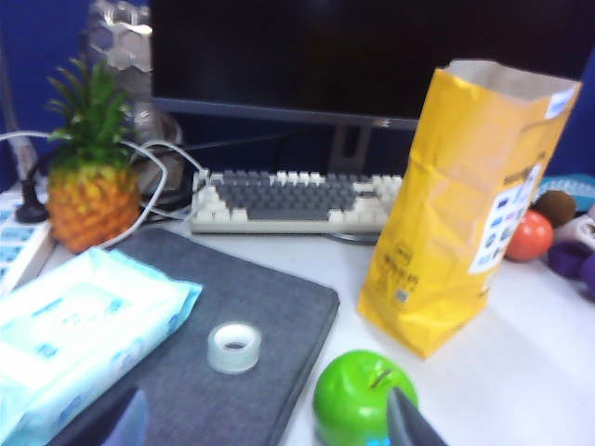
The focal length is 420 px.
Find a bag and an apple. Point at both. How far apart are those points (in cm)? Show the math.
Bag: pixel (493, 120), depth ≈ 31.2 cm
Apple: pixel (354, 385), depth ≈ 31.2 cm
Offset in the image plane ≈ 22.0 cm
Depth offset = 31.2 - 31.2 = 0.0 cm
Straight-line distance = √(offset in the image plane² + depth offset²) = √(22.0² + 0.0²) = 22.0 cm
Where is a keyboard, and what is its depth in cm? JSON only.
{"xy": [238, 202], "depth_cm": 62.2}
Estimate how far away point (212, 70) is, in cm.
52.2
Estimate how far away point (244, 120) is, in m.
0.69
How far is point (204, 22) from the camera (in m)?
0.49
